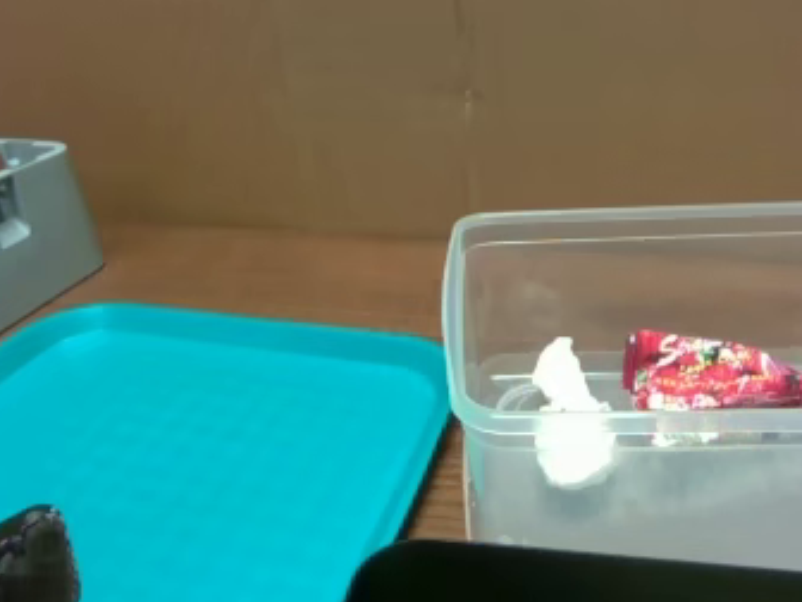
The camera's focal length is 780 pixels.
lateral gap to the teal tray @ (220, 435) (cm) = 12.1 to the left
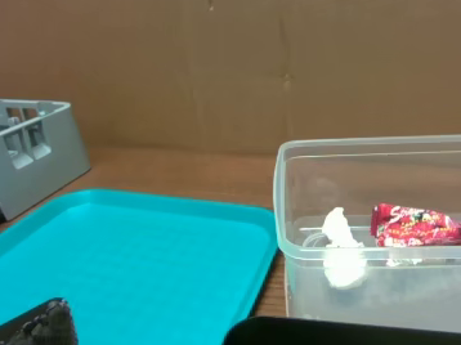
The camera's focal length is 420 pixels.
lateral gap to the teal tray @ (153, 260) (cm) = 12.1 to the left
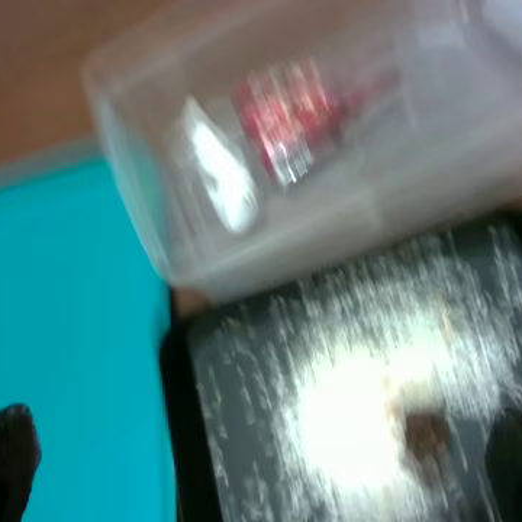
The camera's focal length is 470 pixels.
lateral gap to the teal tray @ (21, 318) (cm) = 21.8 to the left
